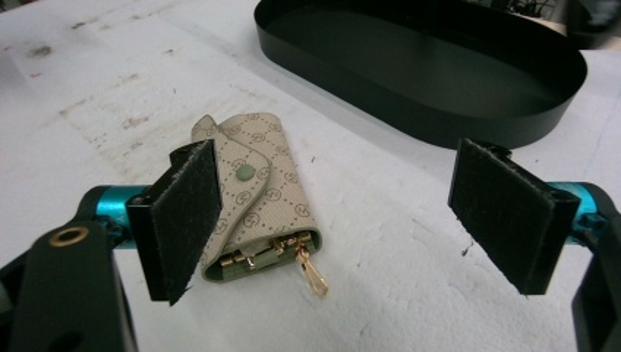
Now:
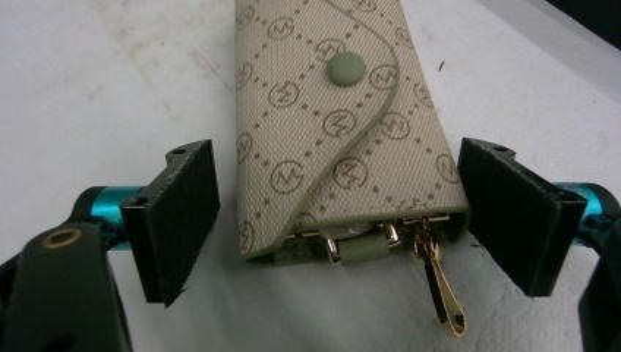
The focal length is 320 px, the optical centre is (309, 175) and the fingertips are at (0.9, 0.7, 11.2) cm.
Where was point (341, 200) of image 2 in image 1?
[247, 233]
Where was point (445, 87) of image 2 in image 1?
[315, 170]
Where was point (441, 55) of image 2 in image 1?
[313, 153]
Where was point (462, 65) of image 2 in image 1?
[324, 157]
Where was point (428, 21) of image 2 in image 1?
[305, 136]
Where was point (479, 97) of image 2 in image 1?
[334, 172]
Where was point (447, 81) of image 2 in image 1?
[316, 167]
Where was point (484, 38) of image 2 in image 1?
[336, 140]
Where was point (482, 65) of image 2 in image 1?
[335, 155]
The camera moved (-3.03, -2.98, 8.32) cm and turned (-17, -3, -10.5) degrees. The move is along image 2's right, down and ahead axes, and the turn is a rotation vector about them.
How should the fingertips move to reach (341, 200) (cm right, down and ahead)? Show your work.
Same point in image 1: (247, 233)
Lens distortion: small
Without the rotation = (247, 233) rotated by (17, 3, 10.5) degrees = (264, 127)
Disparity in x = 264 - 341 = -77 px
Pixels from centre = 264 - 309 = -45 px
Depth = (focal length × move right - pixels from centre × move ahead) / disparity = (320 × (-3.03) - (-45) × 8.32) / (-77) = (-969.6 - (-374.4)) / (-77) = -595.2 / (-77) = 7.7 cm
Right of the camera = (x - centre x) × depth / focal length = (341 - 309) × 7.7 / 320 = 0.8 cm
Down from the camera = (y - centre y) × depth / focal length = (200 - 175) × 7.7 / 320 = 0.6 cm
Offset = (right, down, depth) - fingertips = (0.8, 0.6, 7.7) - (0.9, 0.7, 11.2) = (-0.1, -0.1, -3.5) cm
If I closed now, would that point be between the fingertips? maybe
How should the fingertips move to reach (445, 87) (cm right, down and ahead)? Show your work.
Same point in image 1: (315, 170)
Lens distortion: small
Without the rotation = (315, 170) rotated by (17, 3, 10.5) degrees = (342, 75)
Disparity in x = 342 - 445 = -103 px
Pixels from centre = 342 - 309 = 33 px
Depth = (focal length × move right - pixels from centre × move ahead) / disparity = (320 × (-3.03) - 33 × 8.32) / (-103) = (-969.6 - 274.56) / (-103) = -1244.16 / (-103) = 12.1 cm
Right of the camera = (x - centre x) × depth / focal length = (445 - 309) × 12.1 / 320 = 5.1 cm
Down from the camera = (y - centre y) × depth / focal length = (87 - 175) × 12.1 / 320 = -3.3 cm
Offset = (right, down, depth) - fingertips = (5.1, -3.3, 12.1) - (0.9, 0.7, 11.2) = (4.2, -4.0, 0.9) cm
If I closed now, would that point be between the fingertips? no
